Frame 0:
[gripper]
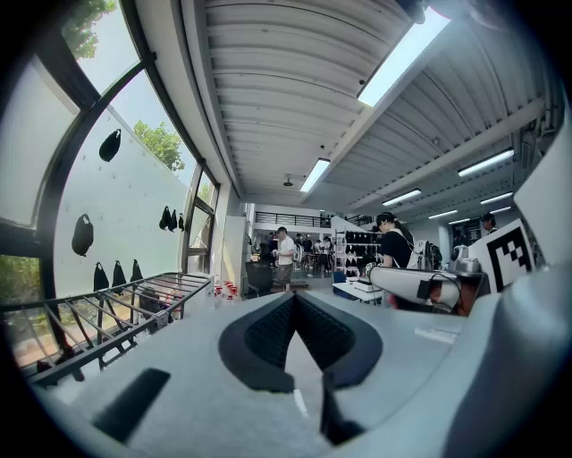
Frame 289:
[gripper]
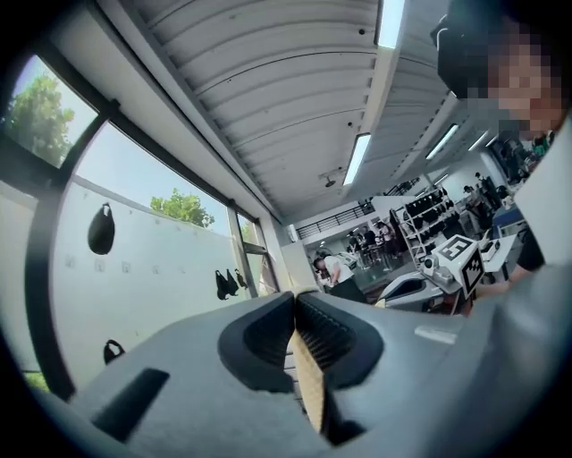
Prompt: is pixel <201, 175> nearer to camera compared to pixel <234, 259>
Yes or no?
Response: yes

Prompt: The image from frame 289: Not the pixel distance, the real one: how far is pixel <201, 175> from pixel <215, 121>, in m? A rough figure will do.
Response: I'd say 0.6 m.

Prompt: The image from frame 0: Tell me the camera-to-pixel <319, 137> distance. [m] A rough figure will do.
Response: I'd say 1.9 m.

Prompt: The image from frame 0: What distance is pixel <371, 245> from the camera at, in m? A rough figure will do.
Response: Maybe 4.2 m.

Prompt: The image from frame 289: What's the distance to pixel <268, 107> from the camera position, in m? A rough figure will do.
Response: Roughly 1.1 m from the viewpoint.

